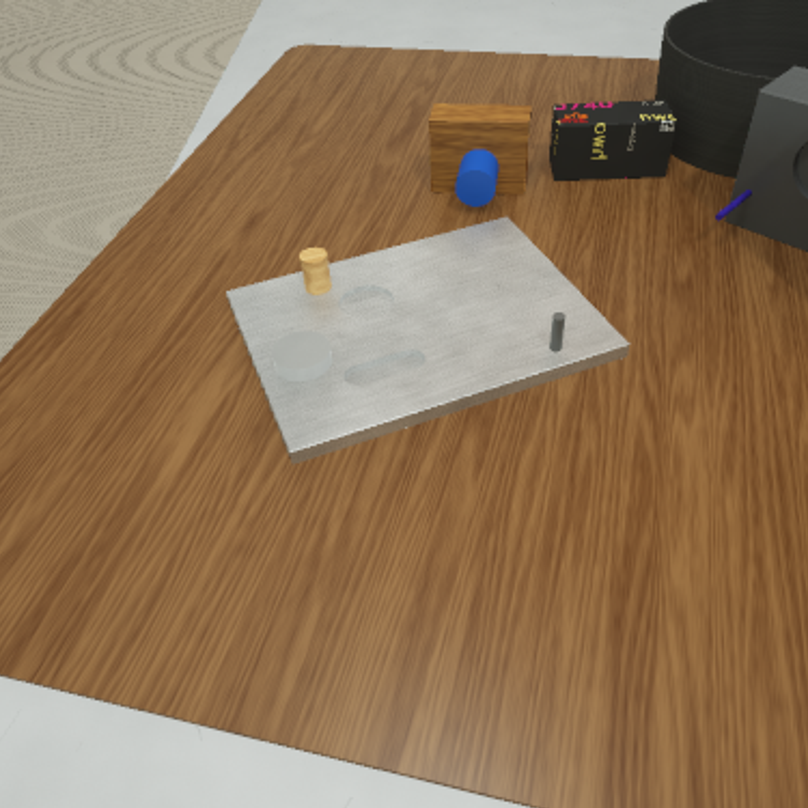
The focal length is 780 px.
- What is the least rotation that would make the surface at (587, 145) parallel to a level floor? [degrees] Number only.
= 90
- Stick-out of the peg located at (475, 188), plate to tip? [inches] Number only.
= 1.1
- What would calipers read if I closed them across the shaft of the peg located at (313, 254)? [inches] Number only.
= 0.6
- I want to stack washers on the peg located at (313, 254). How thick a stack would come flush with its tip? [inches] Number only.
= 0.8
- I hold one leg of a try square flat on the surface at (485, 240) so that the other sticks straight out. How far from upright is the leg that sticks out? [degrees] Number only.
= 0
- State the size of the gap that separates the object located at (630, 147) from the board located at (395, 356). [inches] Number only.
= 2.6
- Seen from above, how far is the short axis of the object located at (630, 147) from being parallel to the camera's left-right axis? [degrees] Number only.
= 85
